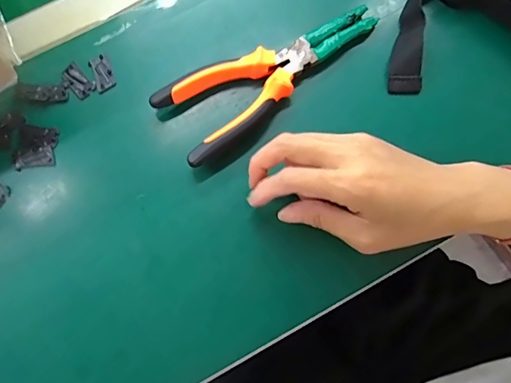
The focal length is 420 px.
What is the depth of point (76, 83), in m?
0.363
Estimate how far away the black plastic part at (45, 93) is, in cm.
36.2
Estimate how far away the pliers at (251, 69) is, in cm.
35.0
